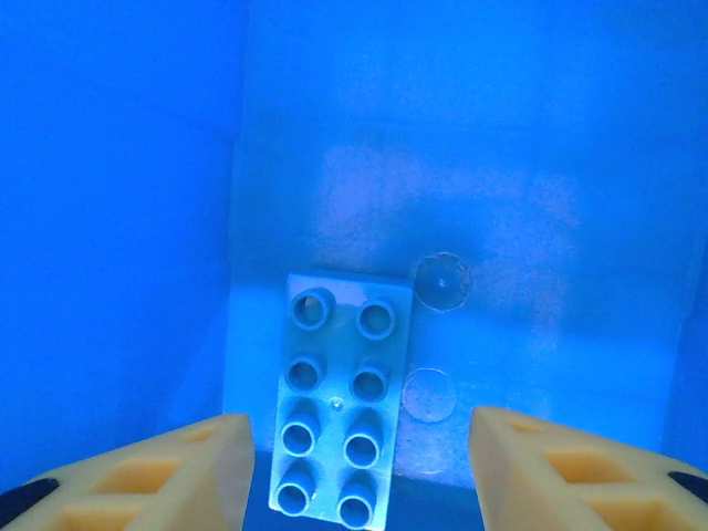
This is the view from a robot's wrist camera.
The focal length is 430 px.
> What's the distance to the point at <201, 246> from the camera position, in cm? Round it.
11cm.
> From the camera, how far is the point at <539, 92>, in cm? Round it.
11cm.
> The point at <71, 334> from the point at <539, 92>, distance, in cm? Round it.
12cm.
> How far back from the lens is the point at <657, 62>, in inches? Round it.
4in.
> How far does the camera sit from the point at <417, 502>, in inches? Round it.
5in.
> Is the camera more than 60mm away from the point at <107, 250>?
Yes.
